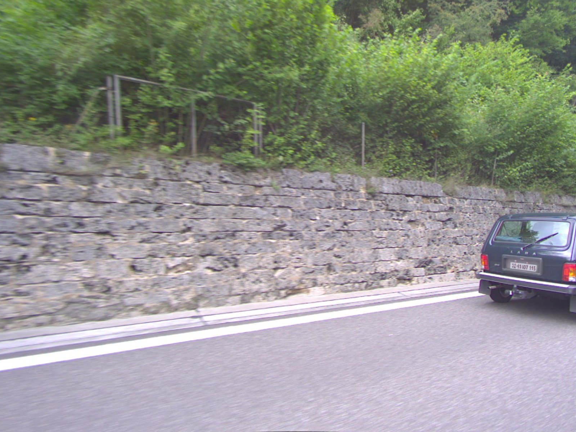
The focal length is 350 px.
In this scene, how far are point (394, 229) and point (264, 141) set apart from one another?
340 centimetres

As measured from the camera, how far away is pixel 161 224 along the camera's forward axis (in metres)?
5.51

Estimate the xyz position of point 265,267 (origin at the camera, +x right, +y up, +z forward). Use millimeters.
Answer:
(-383, -853, 6122)

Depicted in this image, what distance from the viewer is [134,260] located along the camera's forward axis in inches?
204

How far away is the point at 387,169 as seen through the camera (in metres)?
8.55

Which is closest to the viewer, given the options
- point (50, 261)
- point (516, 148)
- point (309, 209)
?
point (50, 261)

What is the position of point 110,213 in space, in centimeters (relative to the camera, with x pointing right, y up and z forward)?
(-254, 4, 519)

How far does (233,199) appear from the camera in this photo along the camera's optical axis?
6.13 m

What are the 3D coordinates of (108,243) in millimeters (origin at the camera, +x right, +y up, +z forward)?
(-2504, -364, 5041)

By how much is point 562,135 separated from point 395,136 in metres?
7.55

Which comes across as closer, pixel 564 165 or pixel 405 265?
pixel 405 265

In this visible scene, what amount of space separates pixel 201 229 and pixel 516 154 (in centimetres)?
1022

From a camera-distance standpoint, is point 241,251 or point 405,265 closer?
point 241,251

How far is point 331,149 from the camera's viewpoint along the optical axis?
7930 millimetres

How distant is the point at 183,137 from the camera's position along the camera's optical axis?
7.31 metres

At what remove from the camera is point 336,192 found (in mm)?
7240

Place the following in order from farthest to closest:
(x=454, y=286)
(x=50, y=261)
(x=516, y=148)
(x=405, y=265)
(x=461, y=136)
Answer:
1. (x=516, y=148)
2. (x=461, y=136)
3. (x=405, y=265)
4. (x=454, y=286)
5. (x=50, y=261)

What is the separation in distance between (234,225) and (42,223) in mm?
2666

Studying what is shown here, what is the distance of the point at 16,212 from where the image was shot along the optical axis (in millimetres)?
4647

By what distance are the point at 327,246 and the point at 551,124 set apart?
10327 mm

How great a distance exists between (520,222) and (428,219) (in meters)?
3.62

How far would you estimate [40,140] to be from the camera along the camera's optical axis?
508cm

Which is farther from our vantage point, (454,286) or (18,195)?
(454,286)
